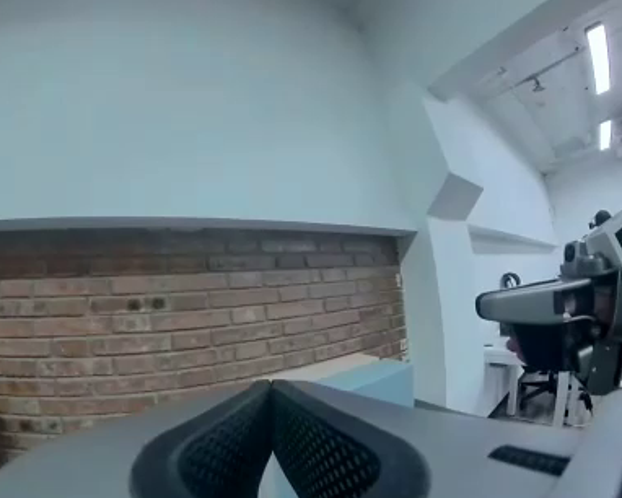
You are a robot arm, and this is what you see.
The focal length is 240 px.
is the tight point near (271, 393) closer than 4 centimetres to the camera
no
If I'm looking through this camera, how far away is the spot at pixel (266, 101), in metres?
0.820 metres
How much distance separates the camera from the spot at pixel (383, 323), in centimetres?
107.6 centimetres
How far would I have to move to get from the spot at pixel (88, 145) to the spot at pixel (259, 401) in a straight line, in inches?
30.3 inches
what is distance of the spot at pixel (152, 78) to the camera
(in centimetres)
60.3 centimetres
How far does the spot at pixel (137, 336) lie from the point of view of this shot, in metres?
0.566 metres
